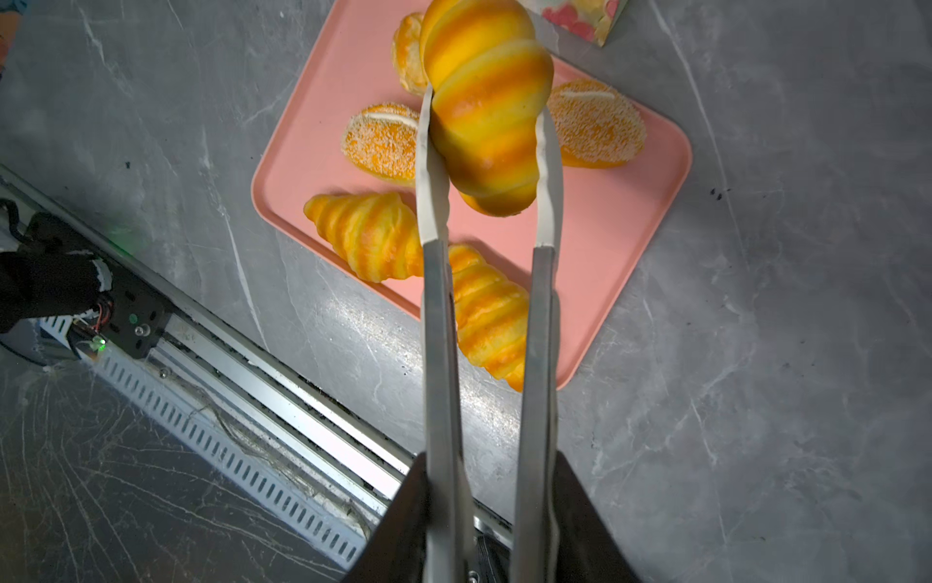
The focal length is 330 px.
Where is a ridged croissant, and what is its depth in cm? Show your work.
Pixel: (367, 225)
Edge pixels: (362, 195), (365, 279)
Apparent size = √((365 − 362)² + (279 − 195)²) = 84 px
Actual size ≈ 7.5 cm
Distance from the camera = focal length × actual size / apparent size = 330 × 7.5 / 84 = 29.5 cm
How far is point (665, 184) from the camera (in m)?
0.311
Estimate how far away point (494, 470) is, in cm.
33.9
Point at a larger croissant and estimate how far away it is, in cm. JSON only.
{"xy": [487, 63], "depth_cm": 10.9}
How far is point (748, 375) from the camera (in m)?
0.309
